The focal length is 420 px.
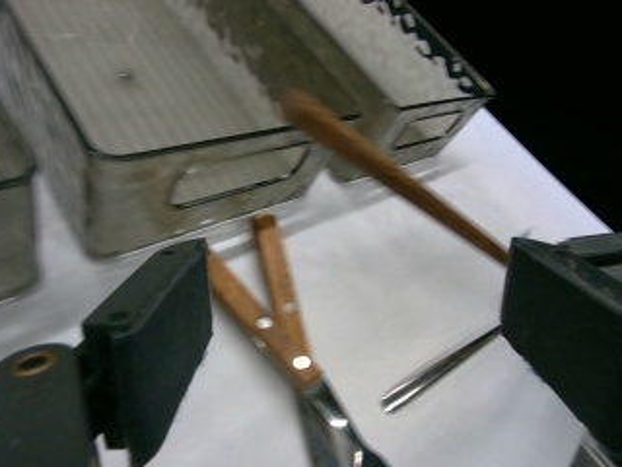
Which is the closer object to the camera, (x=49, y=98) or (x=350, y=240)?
(x=49, y=98)

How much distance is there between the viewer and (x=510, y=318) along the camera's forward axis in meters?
0.093

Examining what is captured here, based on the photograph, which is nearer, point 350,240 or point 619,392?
point 619,392

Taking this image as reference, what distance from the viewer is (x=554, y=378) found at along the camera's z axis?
0.081 metres

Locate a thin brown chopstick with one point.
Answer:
[389, 170]

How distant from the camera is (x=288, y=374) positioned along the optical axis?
204 mm

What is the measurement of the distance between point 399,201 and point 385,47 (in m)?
0.182

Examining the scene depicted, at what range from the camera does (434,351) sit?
268mm

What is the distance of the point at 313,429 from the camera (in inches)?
7.97

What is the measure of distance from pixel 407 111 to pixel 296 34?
0.288 ft

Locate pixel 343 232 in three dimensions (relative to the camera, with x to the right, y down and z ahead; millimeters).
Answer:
(23, -1, 296)

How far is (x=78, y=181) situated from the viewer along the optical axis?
0.178 meters

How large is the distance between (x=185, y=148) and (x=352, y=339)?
0.143 meters

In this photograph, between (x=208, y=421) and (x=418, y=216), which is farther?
(x=418, y=216)

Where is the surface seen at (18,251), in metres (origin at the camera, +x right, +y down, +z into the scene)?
(-0.114, 0.007, 0.167)

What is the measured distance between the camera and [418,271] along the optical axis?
0.305 meters

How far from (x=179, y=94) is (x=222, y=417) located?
222mm

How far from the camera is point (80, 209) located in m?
0.190
